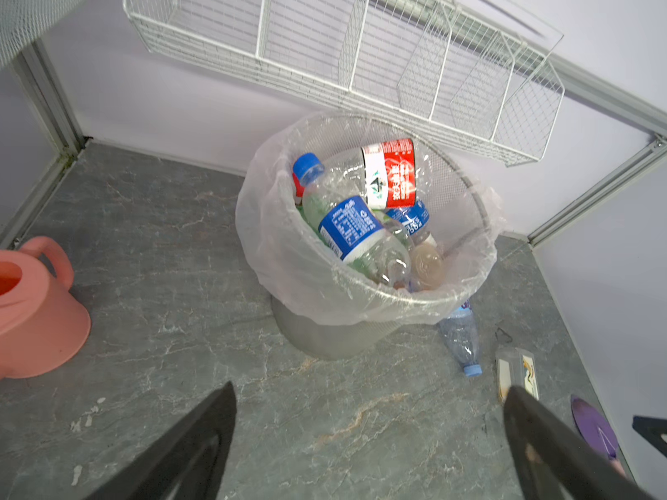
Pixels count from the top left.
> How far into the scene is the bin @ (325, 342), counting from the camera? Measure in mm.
415 mm
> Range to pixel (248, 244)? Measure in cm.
27.0 cm
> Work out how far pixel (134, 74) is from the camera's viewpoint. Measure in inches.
19.5 in
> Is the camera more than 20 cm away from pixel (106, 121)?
yes
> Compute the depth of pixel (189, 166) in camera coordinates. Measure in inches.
23.7 in
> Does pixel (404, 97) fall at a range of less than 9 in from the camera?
no
